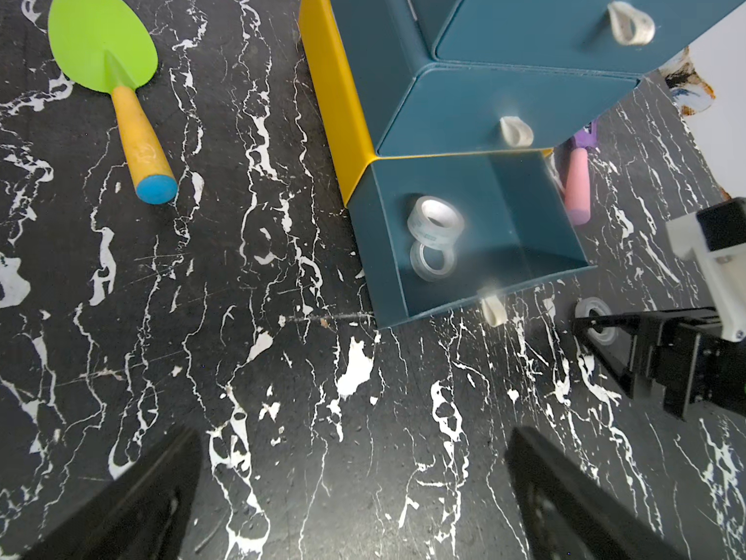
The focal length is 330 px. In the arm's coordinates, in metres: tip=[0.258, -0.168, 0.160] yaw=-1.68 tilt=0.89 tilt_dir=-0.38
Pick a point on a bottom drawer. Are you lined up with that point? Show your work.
Bottom drawer: at (516, 246)
Spot straight below the gripper: (286, 418)
Offset right in the picture: about 0.221 m
Offset up in the picture: about 0.148 m
Picture right, in the arm's axes = (cos(yaw), sin(yaw)) = (cos(-1.68), sin(-1.68)) = (-0.109, -0.994)
Picture up, in the arm's axes = (-sin(yaw), cos(yaw)) = (0.994, -0.109)
Move = offset right * picture right + offset up * picture up = 0.221 * (-0.109, -0.994) + 0.148 * (0.994, -0.109) = (0.123, -0.236) m
New position = tip + move = (0.258, -0.168) + (0.123, -0.236) = (0.381, -0.404) m
Distance to move = sqrt(0.123^2 + (-0.236)^2) = 0.266 m
Lined up (within 0.02 m)? 0.266 >= 0.02, so no
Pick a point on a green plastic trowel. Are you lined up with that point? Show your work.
Green plastic trowel: at (101, 41)
Spot straight below the gripper: (286, 418)
Offset right in the picture: about -0.173 m
Offset up in the picture: about 0.266 m
Picture right, in the arm's axes = (cos(yaw), sin(yaw)) = (cos(-1.68), sin(-1.68)) = (-0.109, -0.994)
Picture up, in the arm's axes = (-sin(yaw), cos(yaw)) = (0.994, -0.109)
Move = offset right * picture right + offset up * picture up = -0.173 * (-0.109, -0.994) + 0.266 * (0.994, -0.109) = (0.283, 0.143) m
New position = tip + move = (0.258, -0.168) + (0.283, 0.143) = (0.541, -0.025) m
Distance to move = sqrt(0.283^2 + 0.143^2) = 0.317 m
Lined up (within 0.02 m)? 0.317 >= 0.02, so no
